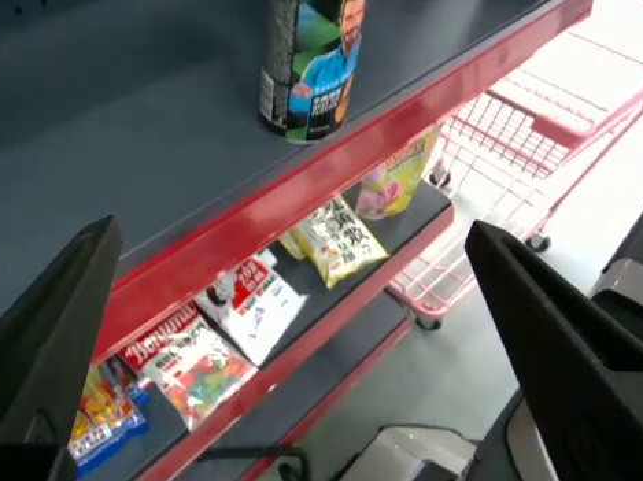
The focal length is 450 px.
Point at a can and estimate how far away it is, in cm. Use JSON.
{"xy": [307, 74], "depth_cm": 29.3}
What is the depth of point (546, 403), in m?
0.092
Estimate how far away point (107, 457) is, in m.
0.568
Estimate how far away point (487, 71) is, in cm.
42.9
